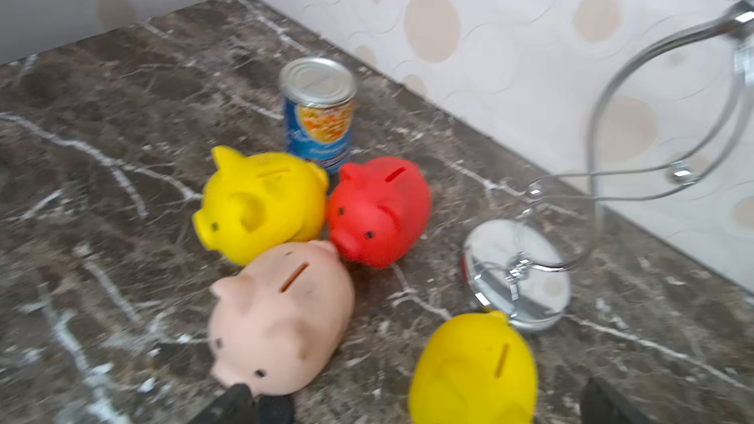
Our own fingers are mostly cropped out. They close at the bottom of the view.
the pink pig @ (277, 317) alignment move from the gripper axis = 10.0 cm to the left / 8.3 cm down
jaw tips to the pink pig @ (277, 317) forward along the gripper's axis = 11.9 cm
